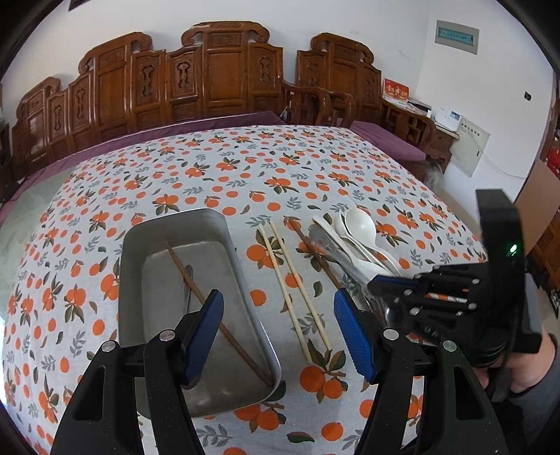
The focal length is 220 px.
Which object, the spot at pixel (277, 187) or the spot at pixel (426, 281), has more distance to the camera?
The spot at pixel (277, 187) is the farther one.

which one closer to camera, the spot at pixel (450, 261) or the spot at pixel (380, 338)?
The spot at pixel (380, 338), it seems.

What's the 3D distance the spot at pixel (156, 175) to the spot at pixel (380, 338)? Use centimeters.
Roughly 46.8 cm in a straight line.

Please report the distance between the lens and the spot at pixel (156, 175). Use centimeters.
About 38.8 cm.

